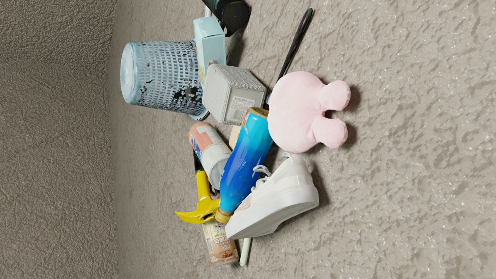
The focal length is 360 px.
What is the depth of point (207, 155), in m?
0.740
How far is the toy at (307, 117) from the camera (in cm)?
50.6
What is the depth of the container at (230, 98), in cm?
66.9
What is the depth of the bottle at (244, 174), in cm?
63.0
